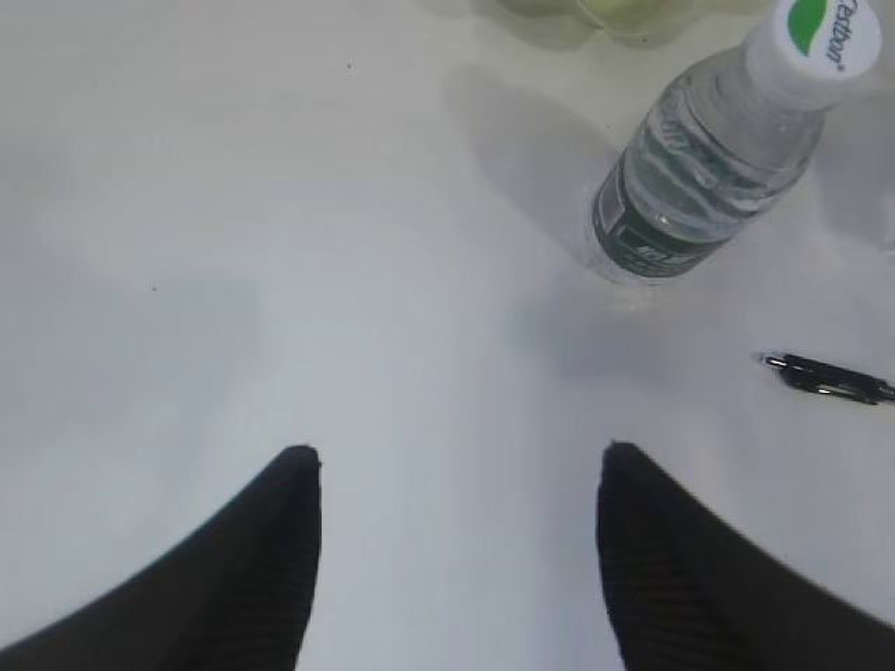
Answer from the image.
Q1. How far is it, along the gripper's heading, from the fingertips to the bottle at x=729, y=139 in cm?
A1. 13.2 cm

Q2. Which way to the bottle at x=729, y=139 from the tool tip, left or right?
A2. right

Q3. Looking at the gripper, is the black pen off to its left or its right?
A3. right

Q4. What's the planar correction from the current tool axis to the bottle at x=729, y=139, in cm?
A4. 8.9 cm to the right and 4.5 cm up

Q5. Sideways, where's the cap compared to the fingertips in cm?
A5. 9.7 cm to the right

